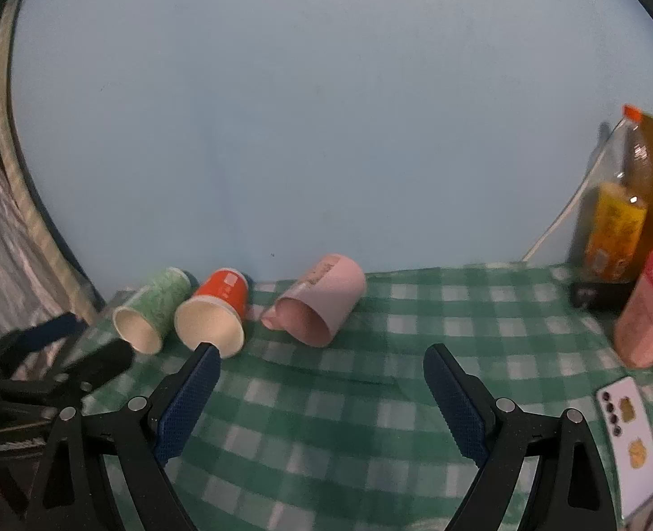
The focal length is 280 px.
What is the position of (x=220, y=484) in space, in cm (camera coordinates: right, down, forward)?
(-9.7, 20.0, 18.1)

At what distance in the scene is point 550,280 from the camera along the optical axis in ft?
0.993

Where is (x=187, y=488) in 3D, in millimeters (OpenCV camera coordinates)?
(-132, 211, 175)

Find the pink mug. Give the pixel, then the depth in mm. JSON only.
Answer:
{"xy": [321, 299], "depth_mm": 279}

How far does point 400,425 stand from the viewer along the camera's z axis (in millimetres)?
215

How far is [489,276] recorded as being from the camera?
0.344m

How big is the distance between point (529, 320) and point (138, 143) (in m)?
0.588

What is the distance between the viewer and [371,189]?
327 millimetres

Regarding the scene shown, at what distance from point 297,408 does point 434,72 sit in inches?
14.98

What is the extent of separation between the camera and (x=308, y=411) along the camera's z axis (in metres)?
0.243

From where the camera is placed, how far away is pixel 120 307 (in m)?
0.295

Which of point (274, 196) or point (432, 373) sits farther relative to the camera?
point (274, 196)

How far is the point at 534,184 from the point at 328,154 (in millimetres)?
274

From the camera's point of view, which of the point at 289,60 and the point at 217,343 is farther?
the point at 217,343

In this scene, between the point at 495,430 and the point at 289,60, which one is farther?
the point at 289,60

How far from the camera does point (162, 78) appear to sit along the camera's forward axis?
0.257 metres

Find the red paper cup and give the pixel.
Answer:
(214, 312)

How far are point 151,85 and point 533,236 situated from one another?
22.73 inches

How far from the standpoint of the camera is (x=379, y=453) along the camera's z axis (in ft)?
0.642
